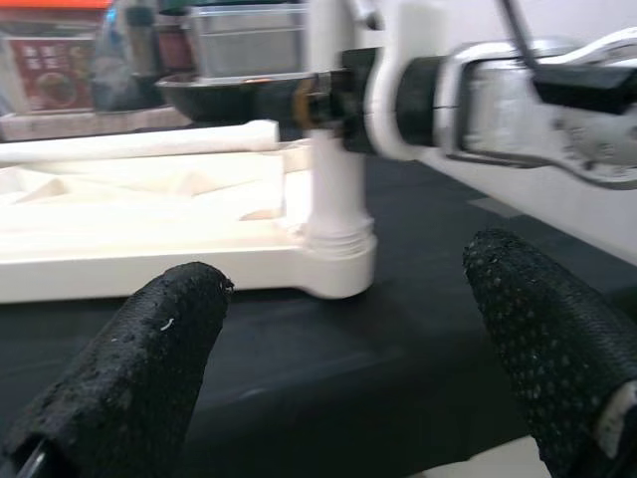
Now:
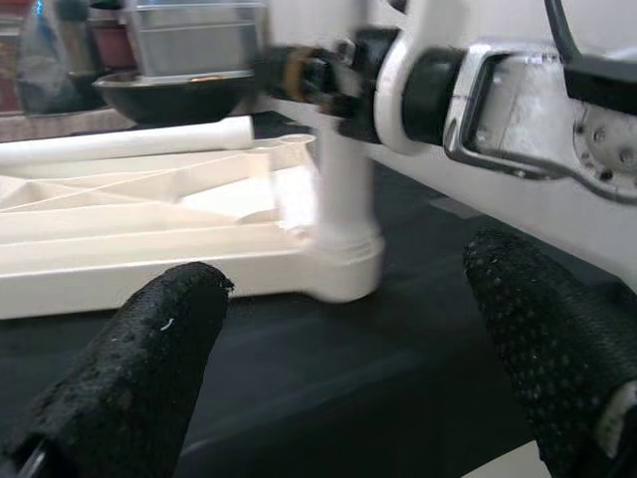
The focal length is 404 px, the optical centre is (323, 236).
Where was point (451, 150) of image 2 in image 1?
moved
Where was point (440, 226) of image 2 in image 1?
[480, 223]
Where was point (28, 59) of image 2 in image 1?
[100, 61]
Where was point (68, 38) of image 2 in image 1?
[135, 42]
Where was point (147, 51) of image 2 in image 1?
[207, 53]
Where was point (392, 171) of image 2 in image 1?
[435, 171]
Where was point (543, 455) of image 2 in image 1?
on the gripper
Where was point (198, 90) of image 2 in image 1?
[251, 90]
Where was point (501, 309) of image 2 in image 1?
on the gripper
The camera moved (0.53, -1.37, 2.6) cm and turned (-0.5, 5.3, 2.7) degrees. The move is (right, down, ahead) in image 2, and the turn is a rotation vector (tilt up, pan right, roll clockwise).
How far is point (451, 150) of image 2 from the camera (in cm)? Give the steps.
Same point in image 1: it moved, so can't triangulate
Estimated depth ≈ 18.2 cm
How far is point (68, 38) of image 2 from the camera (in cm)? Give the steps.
Same point in image 1: (135, 42)
Lens distortion: small
Without the rotation = (135, 42) rotated by (0.5, -5.3, -2.7) degrees = (77, 38)
Disparity in x = 77 - 68 = 9 px, too small to triangulate
Estimated depth ≈ 98.8 cm
